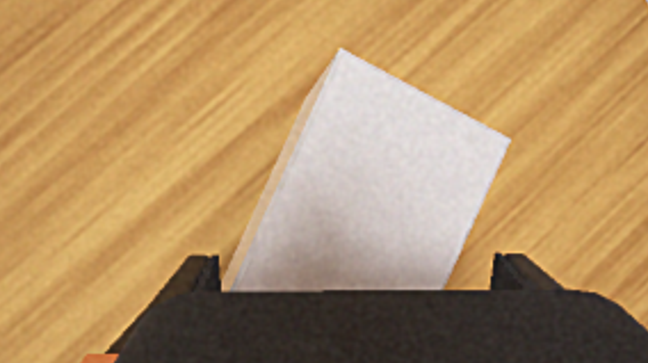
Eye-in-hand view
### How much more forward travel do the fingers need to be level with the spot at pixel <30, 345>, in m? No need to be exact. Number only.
0.03

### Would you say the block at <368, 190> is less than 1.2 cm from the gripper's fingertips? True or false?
false

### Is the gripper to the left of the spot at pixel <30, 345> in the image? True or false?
false

